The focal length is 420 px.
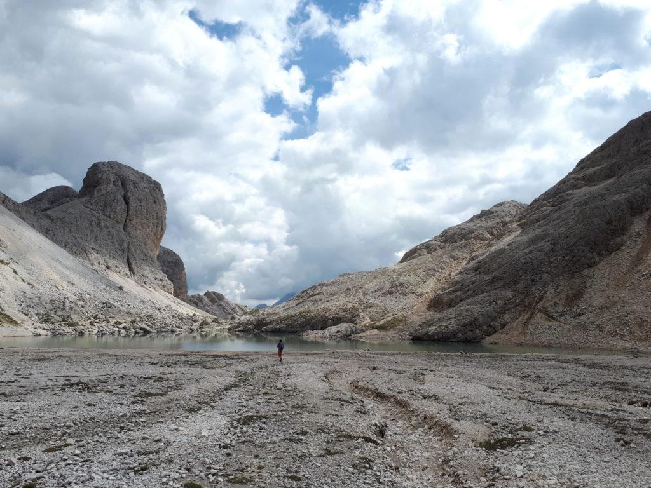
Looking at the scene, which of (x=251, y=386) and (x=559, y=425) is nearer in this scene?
(x=559, y=425)

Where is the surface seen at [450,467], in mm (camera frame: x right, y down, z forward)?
(4637, 8295, 15469)

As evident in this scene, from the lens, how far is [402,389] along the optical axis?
2975cm

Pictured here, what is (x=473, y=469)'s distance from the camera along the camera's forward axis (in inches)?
598

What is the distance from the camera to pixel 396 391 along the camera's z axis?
2895 centimetres

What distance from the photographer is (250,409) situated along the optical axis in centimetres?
2238

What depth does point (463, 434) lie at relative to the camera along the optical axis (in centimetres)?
1895

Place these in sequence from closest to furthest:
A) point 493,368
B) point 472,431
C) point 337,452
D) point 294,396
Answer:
point 337,452
point 472,431
point 294,396
point 493,368

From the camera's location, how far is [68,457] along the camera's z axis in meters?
13.7

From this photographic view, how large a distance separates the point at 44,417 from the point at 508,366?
141 feet

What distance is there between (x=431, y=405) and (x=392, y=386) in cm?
706

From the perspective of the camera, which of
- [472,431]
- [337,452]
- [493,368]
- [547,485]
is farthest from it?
[493,368]

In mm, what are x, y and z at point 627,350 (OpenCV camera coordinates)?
(46057, 16258, 63625)

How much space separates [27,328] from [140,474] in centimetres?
8267

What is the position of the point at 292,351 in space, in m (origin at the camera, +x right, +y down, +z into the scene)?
(-5.32, 17.40, 67.69)

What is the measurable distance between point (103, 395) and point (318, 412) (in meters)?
12.8

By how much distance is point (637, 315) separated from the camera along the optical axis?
72875 mm

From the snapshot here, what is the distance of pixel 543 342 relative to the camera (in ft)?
259

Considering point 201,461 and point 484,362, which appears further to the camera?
point 484,362

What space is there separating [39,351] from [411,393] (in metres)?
46.2

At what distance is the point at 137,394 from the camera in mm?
25047

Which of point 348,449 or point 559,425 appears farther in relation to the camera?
point 559,425

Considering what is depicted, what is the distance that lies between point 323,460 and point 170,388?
16.6m
